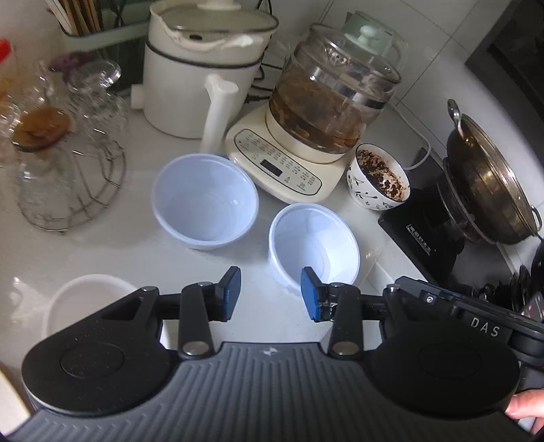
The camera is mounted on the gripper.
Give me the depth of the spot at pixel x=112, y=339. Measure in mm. I'd estimate 55 mm.
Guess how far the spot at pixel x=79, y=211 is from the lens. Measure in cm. Roughly 24.0 cm.
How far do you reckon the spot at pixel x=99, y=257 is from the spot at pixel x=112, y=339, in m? Just about 0.228 m.
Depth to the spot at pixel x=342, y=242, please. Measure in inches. That's 12.7 in.
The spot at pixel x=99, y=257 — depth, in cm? 23.1 cm or so.
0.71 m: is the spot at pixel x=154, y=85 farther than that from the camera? no
